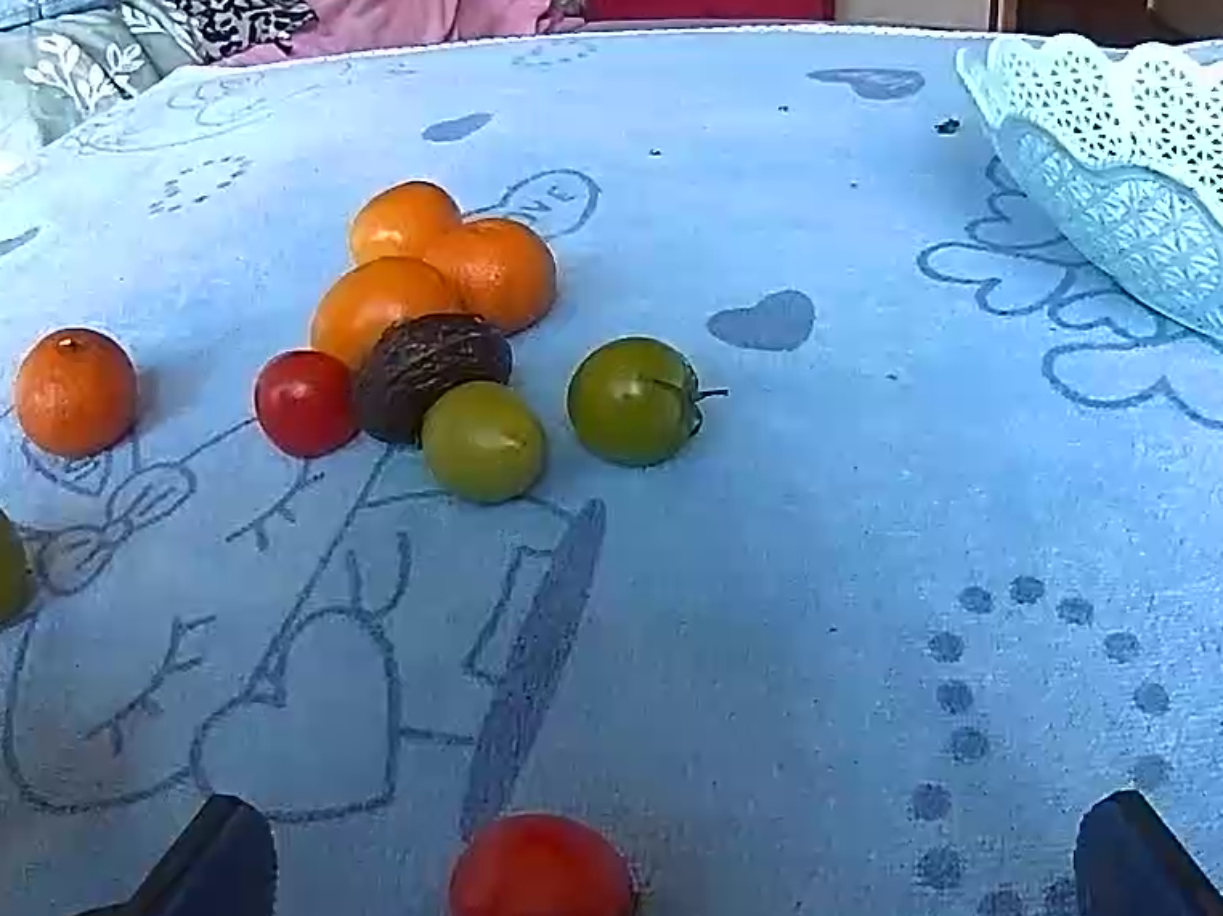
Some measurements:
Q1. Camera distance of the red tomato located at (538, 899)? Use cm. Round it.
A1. 13 cm

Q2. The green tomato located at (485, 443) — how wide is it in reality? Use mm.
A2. 29 mm

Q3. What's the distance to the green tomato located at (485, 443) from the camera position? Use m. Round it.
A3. 0.21 m

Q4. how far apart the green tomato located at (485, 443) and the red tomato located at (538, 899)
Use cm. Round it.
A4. 11 cm

